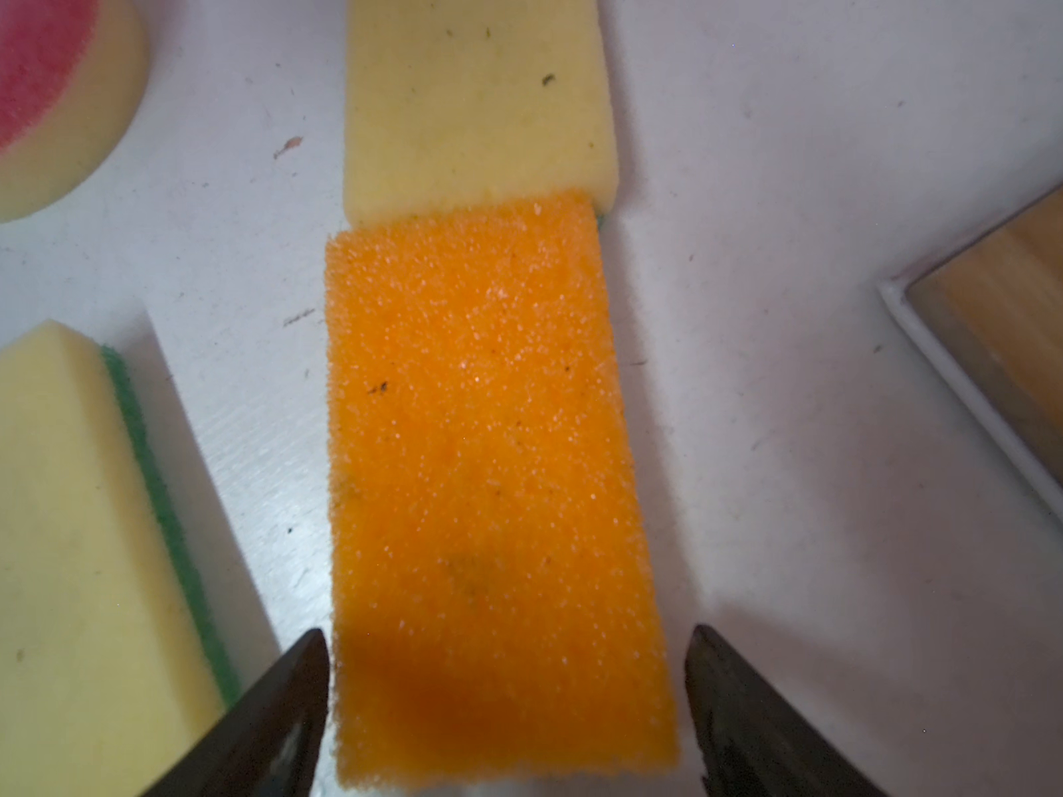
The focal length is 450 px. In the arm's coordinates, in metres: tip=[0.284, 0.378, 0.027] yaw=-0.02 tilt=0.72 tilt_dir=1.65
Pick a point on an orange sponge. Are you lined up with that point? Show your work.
Orange sponge: pixel (501, 668)
Going straight down, the gripper lands at: (507, 651)
Error right in the image ≈ 0.000 m
Error up in the image ≈ -0.001 m
Image right, in the arm's axes = (cos(yaw), sin(yaw)) = (cos(-0.02), sin(-0.02)) = (1.000, -0.020)
Image up, in the arm's axes = (-sin(yaw), cos(yaw)) = (0.020, 1.000)
Move = error right · image right + error up · image up = 0.000 · (1.000, -0.020) + (-0.001) · (0.020, 1.000) = (0.000, -0.001) m
Goal = tip + move = (0.284, 0.378) + (0.000, -0.001) = (0.284, 0.377) m
Distance to move = √(0.000² + (-0.001)²) = 0.001 m
Lined up (within 0.02 m)? 0.001 < 0.02, so yes
